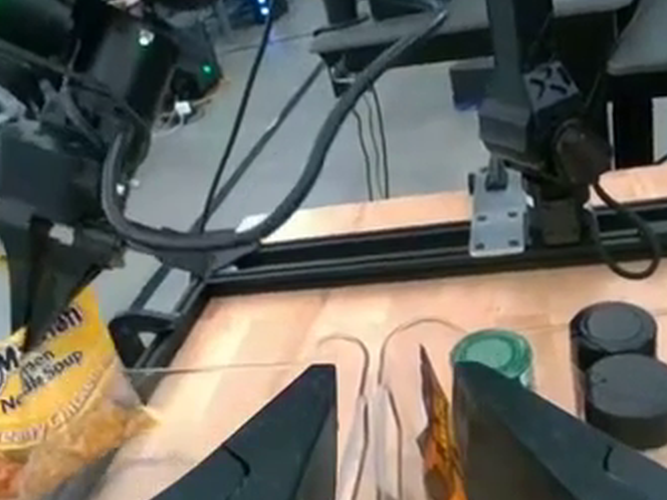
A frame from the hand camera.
- Guess how far the packet seen at x=33, y=412 is from the lens. (in centimeters) Reply in plain English.
- 38.7 cm from the camera.
- Camera-wise, pixel x=579, y=37 or pixel x=25, y=53, which is closer? Reply in plain English.
- That's pixel x=25, y=53.
- Please give distance of the packet seen at x=33, y=412 from pixel x=579, y=37. (in centimeters) Reply in plain English.
- I get 74.6 cm.
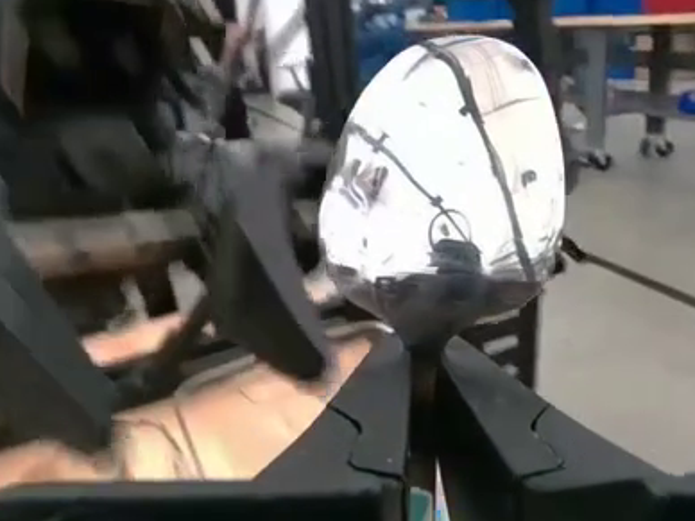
- Guess how far the silver spoon seen at x=445, y=192 is from the lens. (in centimeters) Reply in plain English.
- 9.0 cm from the camera.
- Camera-wise, pixel x=679, y=210 or pixel x=665, y=396, which is closer? Reply in plain English.
- That's pixel x=665, y=396.
- Please give distance of the silver spoon seen at x=445, y=192 from pixel x=679, y=210. (in centimeters) Reply in plain English.
- I get 346.2 cm.
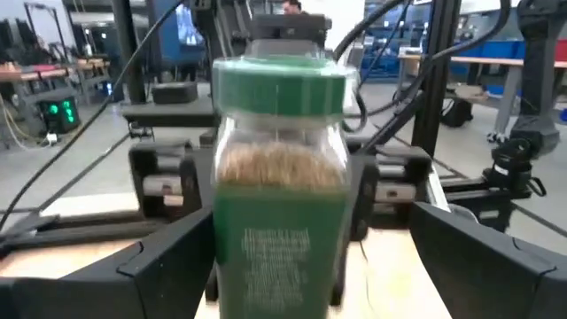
- Guess how far the jar seen at x=279, y=195 is from the lens. (in centimeters) Reply in plain English.
- 8.1 cm from the camera.
- Camera-wise, pixel x=287, y=143 or pixel x=108, y=46, which is closer? Reply in plain English.
- That's pixel x=287, y=143.
- Please give distance of pixel x=287, y=143 from the jar seen at x=279, y=195. (in centimeters) Reply in plain English.
- I get 1.5 cm.
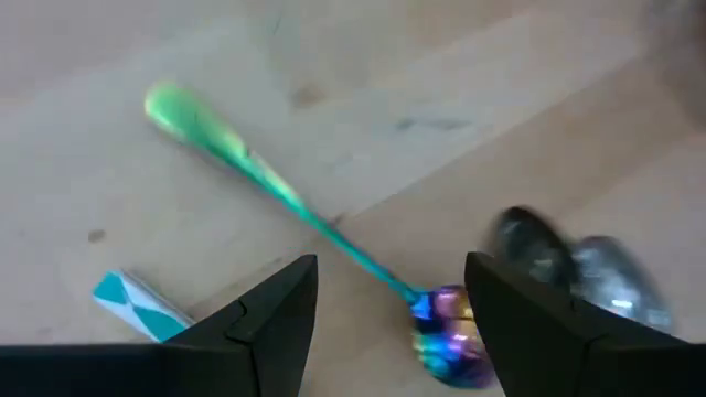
- Guess how far pixel x=524, y=126 is from the lens. (in centimeters) Reply in plain English.
- 16.2 cm from the camera.
- Camera-wise, pixel x=684, y=40 or pixel x=18, y=136, which is closer? Reply in plain English.
- That's pixel x=18, y=136.
- Please give distance of pixel x=18, y=136 from the green-handled iridescent spoon seen at x=298, y=204. (in centimeters) Reply in plain English.
- I get 9.9 cm.
